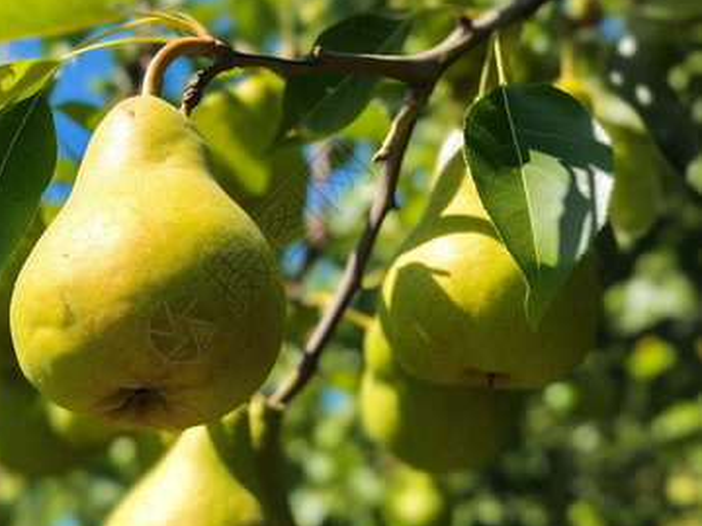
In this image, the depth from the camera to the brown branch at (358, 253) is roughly 18.0 inches.
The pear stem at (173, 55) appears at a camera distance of 16.0 inches.
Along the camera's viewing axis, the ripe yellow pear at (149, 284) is 13.8 inches out.
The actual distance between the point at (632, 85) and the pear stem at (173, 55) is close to 8.9 inches.
